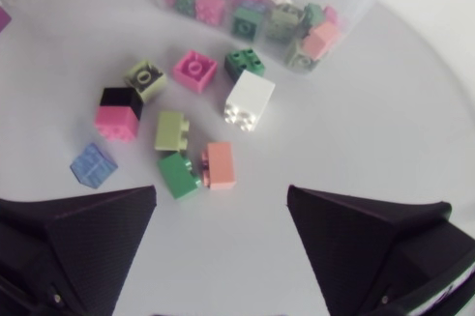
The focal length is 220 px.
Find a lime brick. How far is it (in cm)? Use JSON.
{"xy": [173, 129], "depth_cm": 16.8}
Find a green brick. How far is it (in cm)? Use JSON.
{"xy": [177, 174], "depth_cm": 15.6}
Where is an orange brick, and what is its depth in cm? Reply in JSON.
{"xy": [220, 165], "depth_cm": 16.1}
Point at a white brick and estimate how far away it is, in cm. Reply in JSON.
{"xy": [249, 98], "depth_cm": 18.5}
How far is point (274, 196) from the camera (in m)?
0.186
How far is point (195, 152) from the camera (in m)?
0.195
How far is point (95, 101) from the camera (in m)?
0.205
